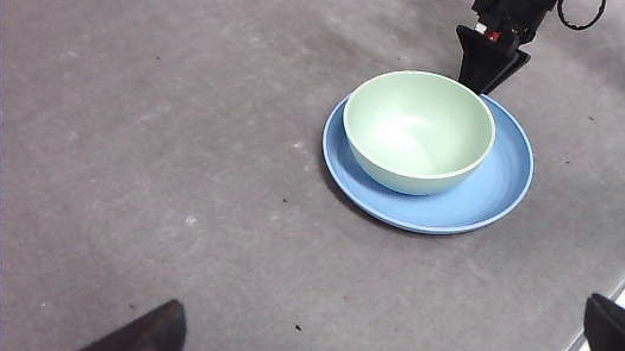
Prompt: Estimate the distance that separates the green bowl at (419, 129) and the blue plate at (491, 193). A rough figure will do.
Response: 10 cm

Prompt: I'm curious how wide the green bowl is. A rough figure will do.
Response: 13 cm

